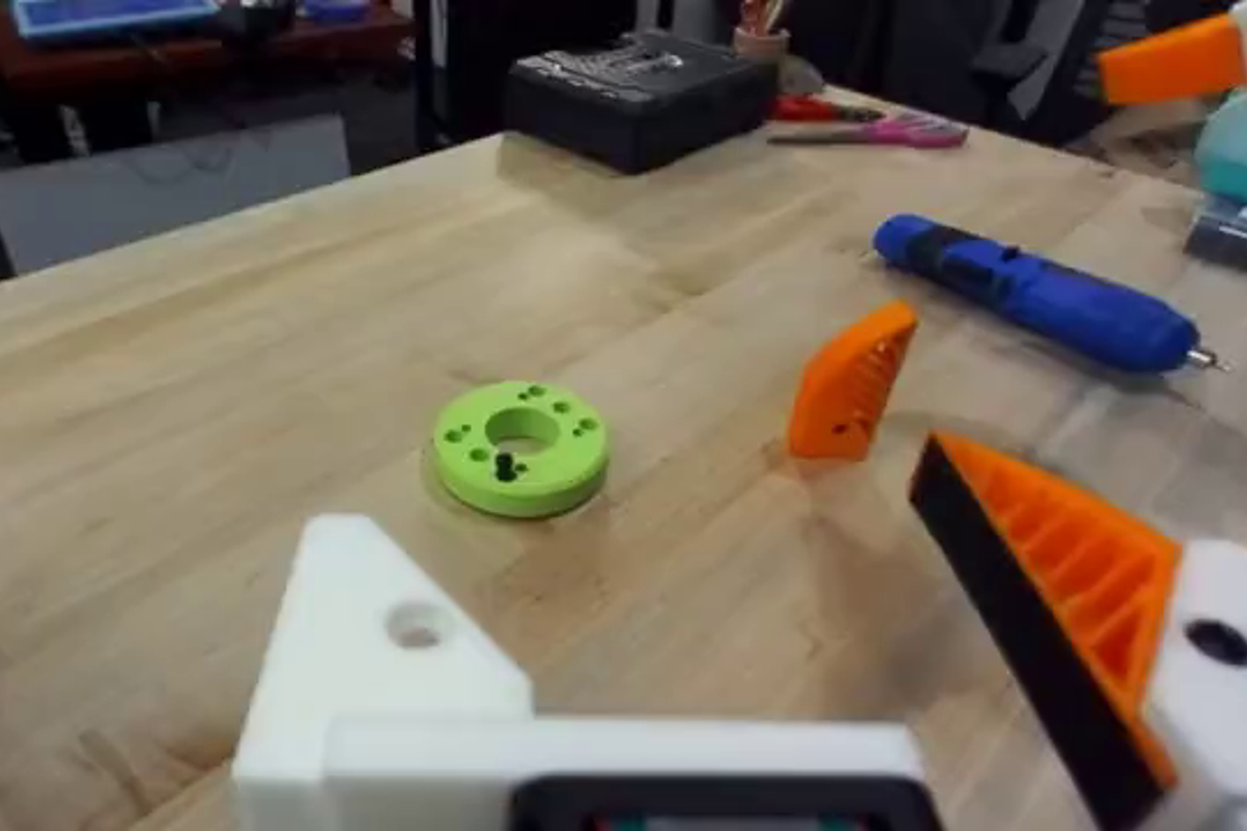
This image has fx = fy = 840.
Q1. I'd like to know the width of the blue screwdriver.
[1] 46 millimetres [2] 95 millimetres [3] 22 millimetres
A1. 1

Q2. What depth would a depth sensor at the camera report for the blue screwdriver?
[1] 543 millimetres [2] 1002 millimetres
A2. 1

